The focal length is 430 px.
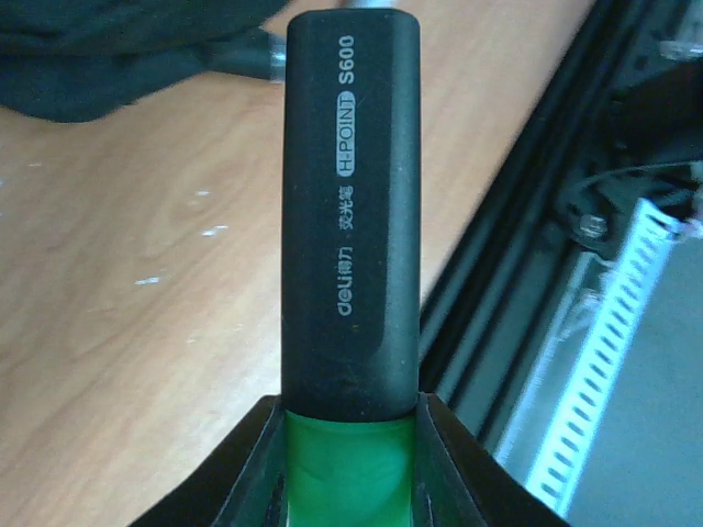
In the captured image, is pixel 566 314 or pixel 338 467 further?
pixel 566 314

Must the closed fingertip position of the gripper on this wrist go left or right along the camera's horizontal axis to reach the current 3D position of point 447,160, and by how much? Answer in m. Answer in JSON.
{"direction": "right", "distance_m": 0.061}

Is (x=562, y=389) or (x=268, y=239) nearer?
(x=268, y=239)

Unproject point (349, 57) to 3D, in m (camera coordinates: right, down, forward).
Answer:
(0.000, -0.037, 0.075)

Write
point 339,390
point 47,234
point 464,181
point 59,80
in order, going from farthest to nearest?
point 464,181
point 47,234
point 59,80
point 339,390

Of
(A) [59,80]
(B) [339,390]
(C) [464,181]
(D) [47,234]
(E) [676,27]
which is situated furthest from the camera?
(E) [676,27]

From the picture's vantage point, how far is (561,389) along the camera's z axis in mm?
285

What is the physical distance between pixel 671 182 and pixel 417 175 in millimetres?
353

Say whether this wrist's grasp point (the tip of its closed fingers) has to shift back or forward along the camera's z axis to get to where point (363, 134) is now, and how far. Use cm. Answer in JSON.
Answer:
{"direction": "back", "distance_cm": 1.9}

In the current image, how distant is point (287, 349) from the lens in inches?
3.28

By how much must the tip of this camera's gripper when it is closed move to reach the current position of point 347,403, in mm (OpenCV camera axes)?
(-1, -9, -15)

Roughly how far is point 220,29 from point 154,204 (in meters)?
0.084

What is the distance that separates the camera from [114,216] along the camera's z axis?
0.628 ft

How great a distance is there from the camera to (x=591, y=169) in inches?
11.94

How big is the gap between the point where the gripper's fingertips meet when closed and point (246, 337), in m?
0.124

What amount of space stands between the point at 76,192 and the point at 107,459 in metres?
0.116

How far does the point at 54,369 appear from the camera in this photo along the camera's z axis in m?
0.178

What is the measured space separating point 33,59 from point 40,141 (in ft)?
0.163

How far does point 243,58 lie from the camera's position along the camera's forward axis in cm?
19.8

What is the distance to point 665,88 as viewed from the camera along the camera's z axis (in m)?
0.277

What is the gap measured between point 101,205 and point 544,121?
0.928 feet

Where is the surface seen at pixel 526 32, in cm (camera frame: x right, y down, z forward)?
(12.7, -16.5, 30.1)

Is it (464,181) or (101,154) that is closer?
(101,154)

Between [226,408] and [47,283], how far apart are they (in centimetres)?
9.5

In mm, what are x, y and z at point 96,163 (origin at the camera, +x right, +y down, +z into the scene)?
(-112, -46, 190)

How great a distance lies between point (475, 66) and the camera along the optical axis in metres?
0.280

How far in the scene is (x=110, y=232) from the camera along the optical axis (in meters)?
0.190
